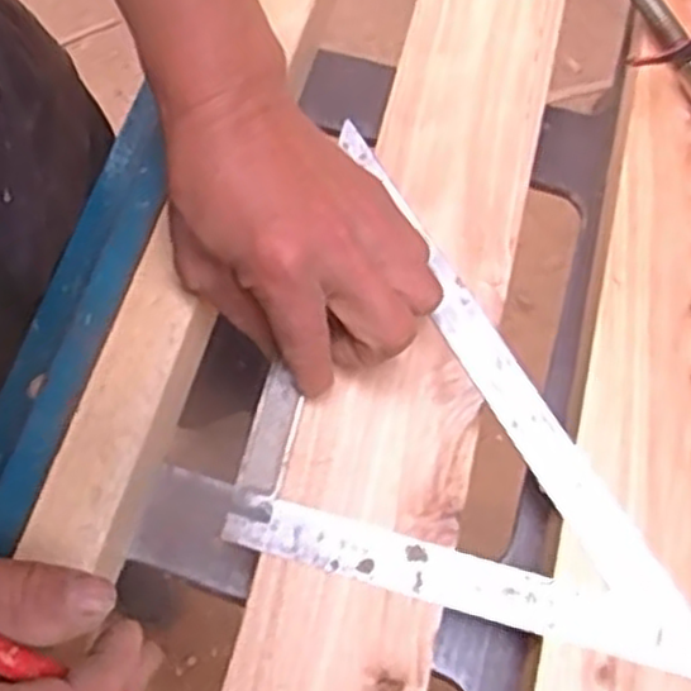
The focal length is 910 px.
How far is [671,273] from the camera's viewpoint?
438 millimetres

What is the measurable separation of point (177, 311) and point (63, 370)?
0.189ft

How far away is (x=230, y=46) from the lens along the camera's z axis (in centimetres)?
36.5

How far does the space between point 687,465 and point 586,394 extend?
0.051m

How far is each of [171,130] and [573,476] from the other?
23.0cm

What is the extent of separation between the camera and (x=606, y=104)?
0.509 m

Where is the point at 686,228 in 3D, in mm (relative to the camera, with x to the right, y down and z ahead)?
(165, -59, 446)

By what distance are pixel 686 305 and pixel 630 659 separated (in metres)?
0.159

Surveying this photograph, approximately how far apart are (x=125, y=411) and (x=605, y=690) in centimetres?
22.7

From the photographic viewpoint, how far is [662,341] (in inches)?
16.91

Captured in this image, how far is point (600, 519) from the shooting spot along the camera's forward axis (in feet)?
1.323

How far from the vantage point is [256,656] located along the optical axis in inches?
15.22

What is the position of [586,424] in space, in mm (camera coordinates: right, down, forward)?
(107, 33, 418)

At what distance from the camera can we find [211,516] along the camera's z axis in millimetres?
442

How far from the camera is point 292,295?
36.5 cm

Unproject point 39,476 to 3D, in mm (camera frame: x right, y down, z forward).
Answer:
(-132, 55, 393)

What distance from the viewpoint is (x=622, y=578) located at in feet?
1.298

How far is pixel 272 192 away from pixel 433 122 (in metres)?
0.140
